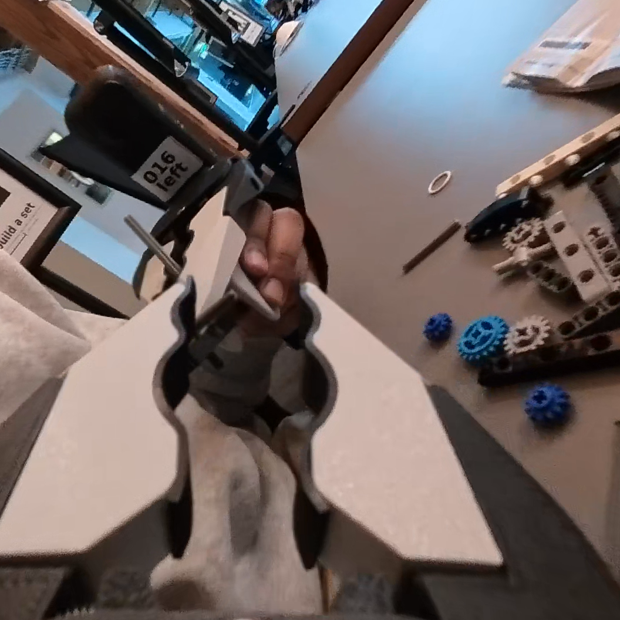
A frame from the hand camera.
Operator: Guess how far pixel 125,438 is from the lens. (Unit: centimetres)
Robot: 7.6cm.
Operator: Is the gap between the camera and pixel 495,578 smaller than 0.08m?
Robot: yes
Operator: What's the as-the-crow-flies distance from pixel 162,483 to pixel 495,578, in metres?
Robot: Around 0.047m, point to point.
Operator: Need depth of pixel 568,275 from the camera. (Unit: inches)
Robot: Somewhere near 7.8in.
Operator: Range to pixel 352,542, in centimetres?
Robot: About 6.9cm from the camera.
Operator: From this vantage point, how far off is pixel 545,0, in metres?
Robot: Maybe 0.354m.
